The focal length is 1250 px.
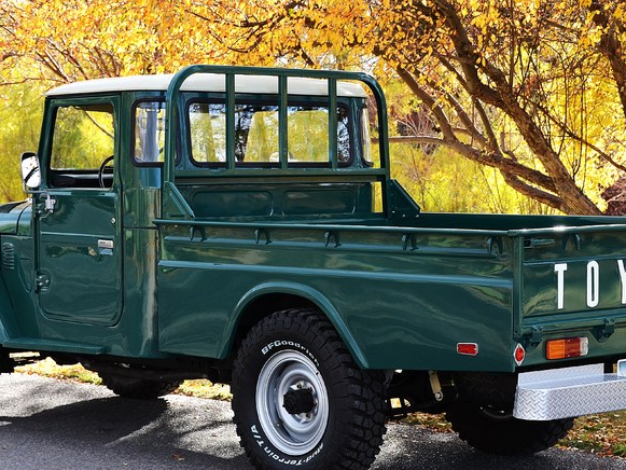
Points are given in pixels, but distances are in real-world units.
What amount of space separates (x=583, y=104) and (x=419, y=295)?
6899 millimetres

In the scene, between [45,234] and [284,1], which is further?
[284,1]

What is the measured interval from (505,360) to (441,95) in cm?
750

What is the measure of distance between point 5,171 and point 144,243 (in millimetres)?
17641

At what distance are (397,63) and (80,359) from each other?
4514 millimetres

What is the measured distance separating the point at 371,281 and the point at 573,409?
3.63 feet

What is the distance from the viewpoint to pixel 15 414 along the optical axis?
8.44 m

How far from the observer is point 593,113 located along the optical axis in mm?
12544

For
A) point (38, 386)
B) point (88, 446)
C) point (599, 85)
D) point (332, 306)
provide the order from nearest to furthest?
point (332, 306) < point (88, 446) < point (38, 386) < point (599, 85)

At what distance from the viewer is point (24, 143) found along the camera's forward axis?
76.7ft

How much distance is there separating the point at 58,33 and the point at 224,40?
272 centimetres

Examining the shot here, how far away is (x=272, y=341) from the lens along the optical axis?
6.40 m

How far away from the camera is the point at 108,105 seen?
7.47m

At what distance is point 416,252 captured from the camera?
5790 millimetres

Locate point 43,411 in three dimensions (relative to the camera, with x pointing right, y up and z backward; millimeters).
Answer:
(-1856, -1214, -8577)

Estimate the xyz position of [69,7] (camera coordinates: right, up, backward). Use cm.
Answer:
(-262, 245, -1346)

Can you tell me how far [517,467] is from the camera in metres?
6.90

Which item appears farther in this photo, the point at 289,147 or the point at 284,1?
the point at 284,1

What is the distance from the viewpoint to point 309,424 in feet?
20.8

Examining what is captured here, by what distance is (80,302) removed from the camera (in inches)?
295

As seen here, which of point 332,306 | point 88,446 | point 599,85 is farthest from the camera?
point 599,85

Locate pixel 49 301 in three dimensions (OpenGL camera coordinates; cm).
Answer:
(-163, -41, -771)

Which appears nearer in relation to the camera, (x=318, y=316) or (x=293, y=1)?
(x=318, y=316)
